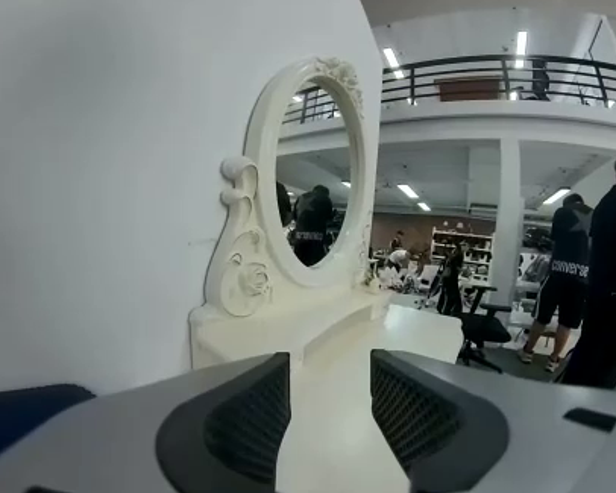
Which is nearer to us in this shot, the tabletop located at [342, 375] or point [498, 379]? point [498, 379]
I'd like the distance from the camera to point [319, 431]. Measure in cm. around 29.7 centimeters
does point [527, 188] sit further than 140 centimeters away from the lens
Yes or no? yes
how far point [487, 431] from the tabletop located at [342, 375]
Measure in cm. around 46.7 centimeters
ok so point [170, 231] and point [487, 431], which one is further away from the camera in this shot point [170, 231]
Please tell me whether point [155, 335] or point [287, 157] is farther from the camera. point [287, 157]
